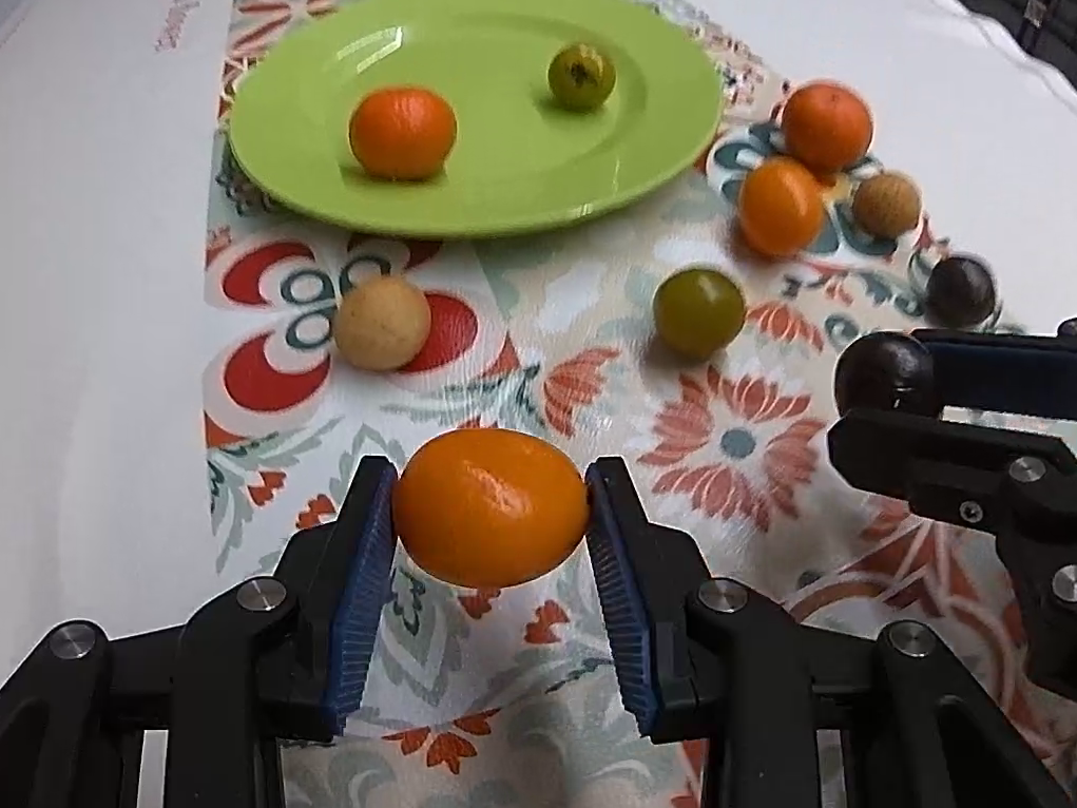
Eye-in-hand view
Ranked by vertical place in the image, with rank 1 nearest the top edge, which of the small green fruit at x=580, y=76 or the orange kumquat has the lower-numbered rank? the small green fruit
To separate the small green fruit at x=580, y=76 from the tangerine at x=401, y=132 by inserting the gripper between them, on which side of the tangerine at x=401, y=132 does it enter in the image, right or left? right
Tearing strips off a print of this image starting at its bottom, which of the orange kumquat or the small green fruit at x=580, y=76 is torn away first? the orange kumquat
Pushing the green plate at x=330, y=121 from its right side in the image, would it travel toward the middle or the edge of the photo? the edge
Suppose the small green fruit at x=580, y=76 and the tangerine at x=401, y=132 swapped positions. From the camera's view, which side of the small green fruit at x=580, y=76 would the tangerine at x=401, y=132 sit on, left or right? right
